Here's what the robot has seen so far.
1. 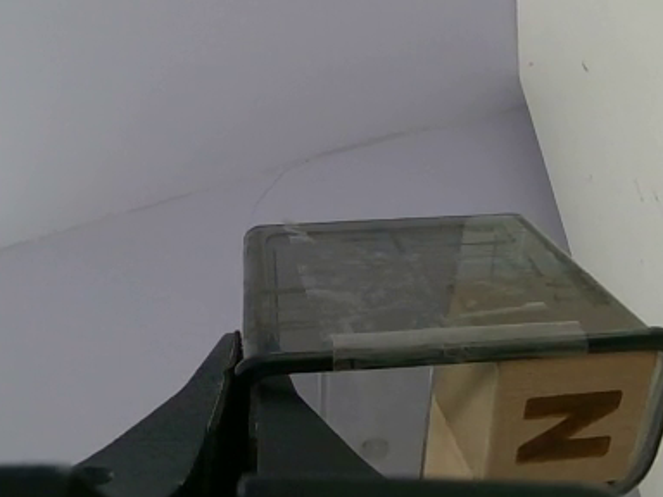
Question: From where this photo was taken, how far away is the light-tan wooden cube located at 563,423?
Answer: Roughly 127 mm.

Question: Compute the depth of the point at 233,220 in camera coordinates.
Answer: 751 mm, roughly.

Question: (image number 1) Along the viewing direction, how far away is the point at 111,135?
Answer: The depth is 652 mm.

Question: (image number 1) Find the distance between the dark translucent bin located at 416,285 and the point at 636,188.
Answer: Estimated: 233 mm.

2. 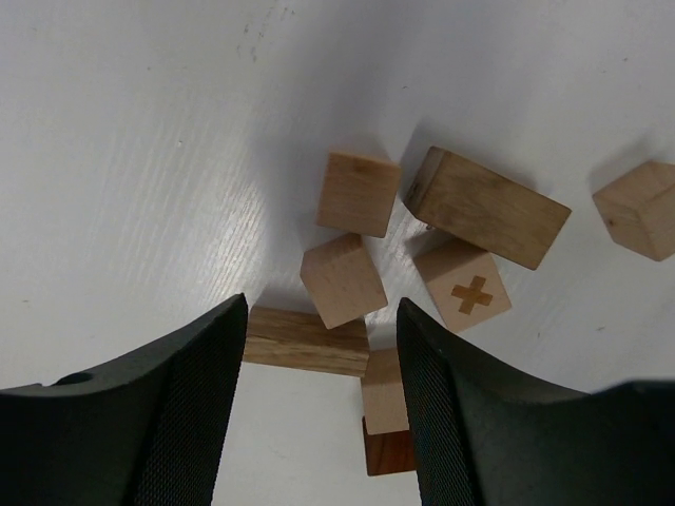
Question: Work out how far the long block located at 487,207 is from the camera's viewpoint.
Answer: Roughly 168 mm.

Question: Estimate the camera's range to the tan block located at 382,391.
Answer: Its depth is about 197 mm.

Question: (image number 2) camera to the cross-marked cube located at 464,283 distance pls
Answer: 178 mm or so.

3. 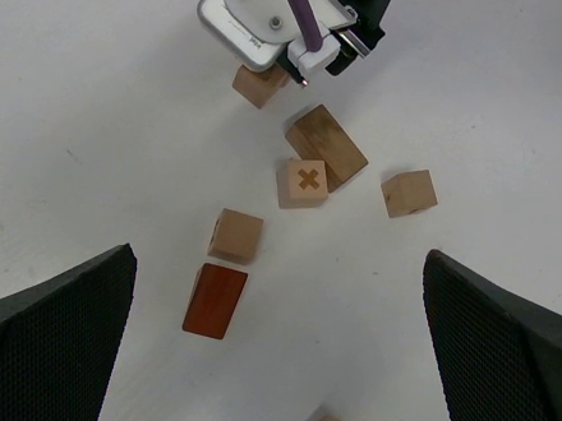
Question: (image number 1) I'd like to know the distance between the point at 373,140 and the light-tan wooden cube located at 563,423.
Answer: 631 mm or so.

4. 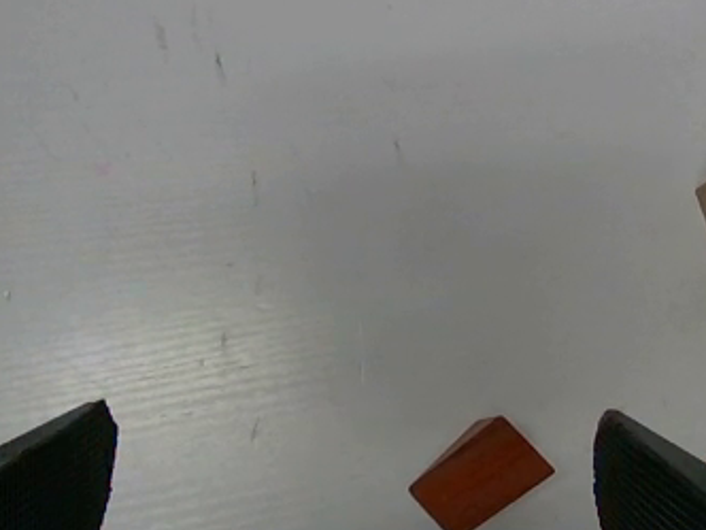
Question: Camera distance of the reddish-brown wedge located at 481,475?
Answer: 319 mm, roughly.

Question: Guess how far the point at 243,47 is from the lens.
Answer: The camera is 373 mm from the point at 243,47.

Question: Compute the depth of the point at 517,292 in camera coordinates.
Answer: It's about 358 mm away.

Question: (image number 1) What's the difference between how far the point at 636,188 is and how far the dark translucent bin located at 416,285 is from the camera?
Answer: Approximately 192 mm.

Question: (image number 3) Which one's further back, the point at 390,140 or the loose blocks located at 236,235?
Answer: The point at 390,140, by depth.

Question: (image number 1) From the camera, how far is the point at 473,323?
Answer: Approximately 126 mm.

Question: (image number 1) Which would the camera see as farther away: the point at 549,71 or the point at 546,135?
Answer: The point at 546,135, I'd say.

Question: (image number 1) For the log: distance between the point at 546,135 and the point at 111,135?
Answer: Best guess: 407 mm.

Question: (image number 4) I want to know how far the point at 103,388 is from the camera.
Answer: Close to 339 mm.

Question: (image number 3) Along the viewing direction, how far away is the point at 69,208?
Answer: Approximately 346 mm.

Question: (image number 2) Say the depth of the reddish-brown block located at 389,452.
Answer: 208 mm from the camera.

